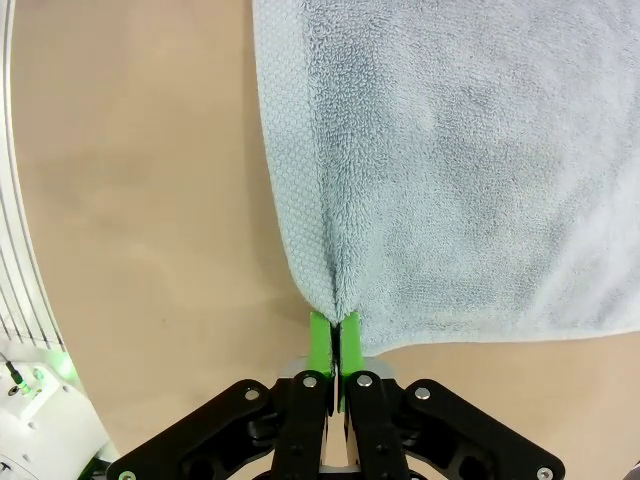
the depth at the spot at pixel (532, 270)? 15.1cm
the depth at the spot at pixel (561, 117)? 13.1cm
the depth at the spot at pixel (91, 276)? 16.8cm
